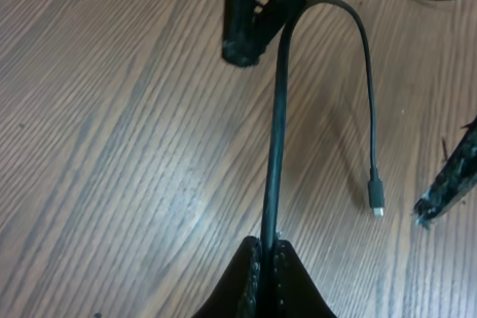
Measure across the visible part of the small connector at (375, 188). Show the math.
Real span ≈ 4.4 cm
Endpoints: (373, 167), (378, 215)
Span in the image = √((378 - 373)² + (215 - 167)²) = 48 px
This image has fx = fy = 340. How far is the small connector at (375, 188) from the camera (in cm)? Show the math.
Depth = focal length · real span / span in the image = 340 · 4.4 / 48 = 31.2 cm
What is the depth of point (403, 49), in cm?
37.2
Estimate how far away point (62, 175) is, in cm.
26.9
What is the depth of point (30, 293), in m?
0.238
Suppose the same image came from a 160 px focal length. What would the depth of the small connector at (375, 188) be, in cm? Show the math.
Depth = focal length · real span / span in the image = 160 · 4.4 / 48 = 14.7 cm
